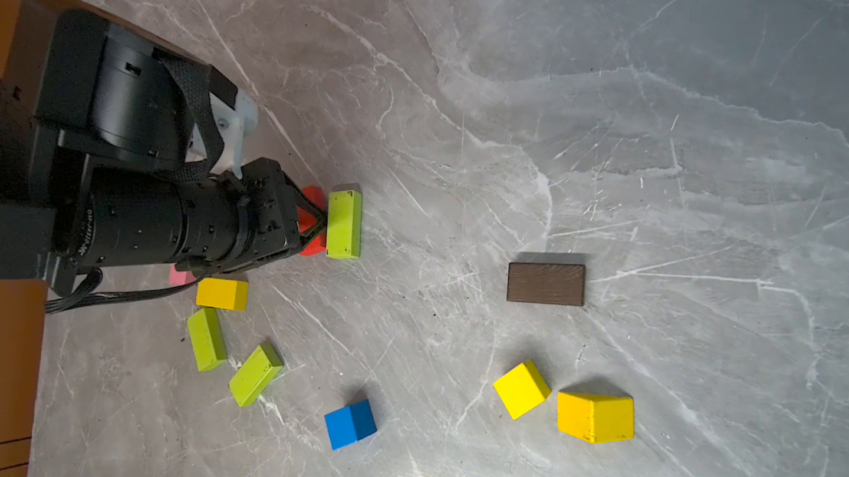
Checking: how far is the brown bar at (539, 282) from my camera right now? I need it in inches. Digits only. 12.3
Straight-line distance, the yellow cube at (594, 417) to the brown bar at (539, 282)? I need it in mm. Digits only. 101
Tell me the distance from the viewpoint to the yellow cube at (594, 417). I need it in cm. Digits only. 27.9
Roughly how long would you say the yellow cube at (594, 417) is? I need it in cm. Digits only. 5.4
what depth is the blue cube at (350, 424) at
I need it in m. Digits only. 0.348
